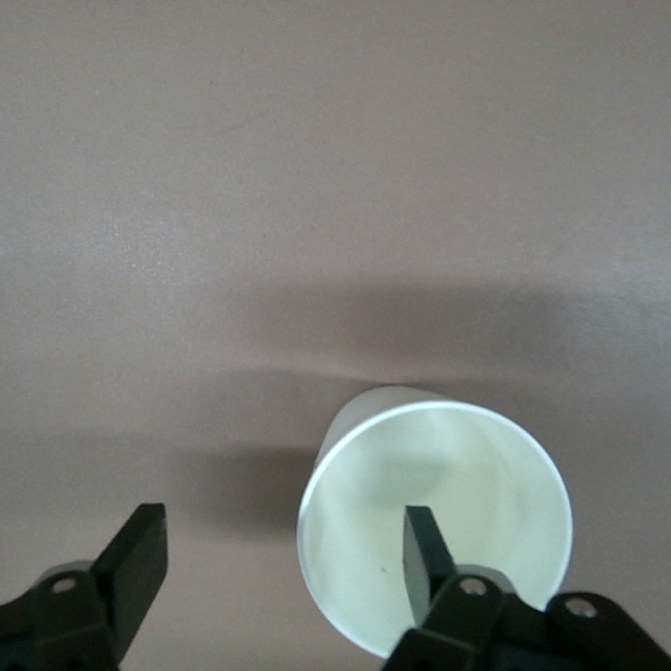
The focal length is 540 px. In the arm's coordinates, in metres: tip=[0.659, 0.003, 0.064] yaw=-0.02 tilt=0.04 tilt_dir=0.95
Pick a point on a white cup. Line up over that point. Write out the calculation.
White cup: at (404, 446)
Where the gripper would land: (290, 476)
Error right in the picture ≈ 0.047 m
Error up in the picture ≈ 0.016 m
Picture right, in the arm's axes = (cos(yaw), sin(yaw)) = (cos(-0.02), sin(-0.02)) = (1.000, -0.020)
Picture up, in the arm's axes = (-sin(yaw), cos(yaw)) = (0.020, 1.000)
Move = error right × picture right + error up × picture up = 0.047 × (1.000, -0.020) + 0.016 × (0.020, 1.000) = (0.047, 0.015) m
Target = tip + move = (0.659, 0.003) + (0.047, 0.015) = (0.706, 0.018) m
Length of the move = √(0.047² + 0.015²) = 0.049 m
Lined up to begin with (within 0.02 m)? 0.049 ≥ 0.02, so no
